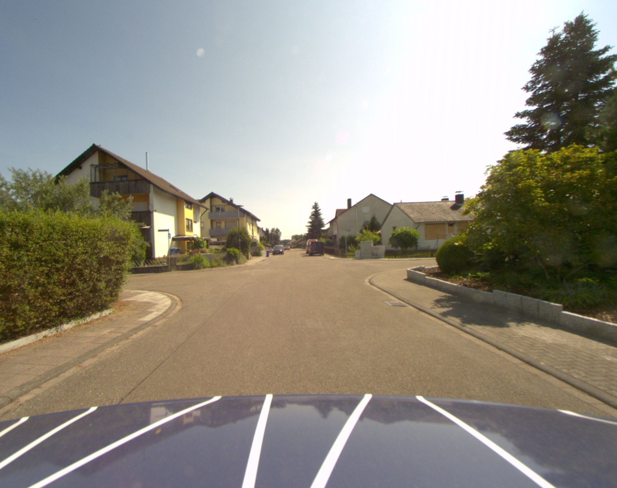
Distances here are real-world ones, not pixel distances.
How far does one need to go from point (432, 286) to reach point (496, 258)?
1940 mm

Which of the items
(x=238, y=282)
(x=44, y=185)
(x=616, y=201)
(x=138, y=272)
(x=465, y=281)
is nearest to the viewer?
(x=44, y=185)

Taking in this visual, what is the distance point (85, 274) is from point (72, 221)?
1.36 m

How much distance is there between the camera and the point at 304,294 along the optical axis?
9.88m

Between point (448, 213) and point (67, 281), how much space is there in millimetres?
34720

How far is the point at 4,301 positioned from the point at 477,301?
31.2ft

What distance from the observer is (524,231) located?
24.8 ft

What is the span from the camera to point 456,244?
11437mm

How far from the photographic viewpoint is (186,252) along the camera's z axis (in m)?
29.0

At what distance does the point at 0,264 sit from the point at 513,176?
1069cm

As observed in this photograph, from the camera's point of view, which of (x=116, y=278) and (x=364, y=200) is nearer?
(x=116, y=278)

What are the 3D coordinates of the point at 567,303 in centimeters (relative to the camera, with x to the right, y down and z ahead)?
(474, 111, 617)

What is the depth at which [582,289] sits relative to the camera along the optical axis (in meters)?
7.67

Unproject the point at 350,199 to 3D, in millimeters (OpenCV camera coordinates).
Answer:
(7820, -8743, 60392)

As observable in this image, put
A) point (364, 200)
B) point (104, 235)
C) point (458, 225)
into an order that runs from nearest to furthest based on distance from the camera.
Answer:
1. point (104, 235)
2. point (458, 225)
3. point (364, 200)

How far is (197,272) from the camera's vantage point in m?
19.3

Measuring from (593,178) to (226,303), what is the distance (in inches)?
372

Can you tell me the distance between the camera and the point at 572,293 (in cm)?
662

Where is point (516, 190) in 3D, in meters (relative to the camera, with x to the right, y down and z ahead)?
(4.96, -1.29, 7.93)

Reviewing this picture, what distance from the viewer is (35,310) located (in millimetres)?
4362

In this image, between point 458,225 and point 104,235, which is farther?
point 458,225

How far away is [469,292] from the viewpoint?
857 centimetres

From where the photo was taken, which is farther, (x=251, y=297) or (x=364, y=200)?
(x=364, y=200)
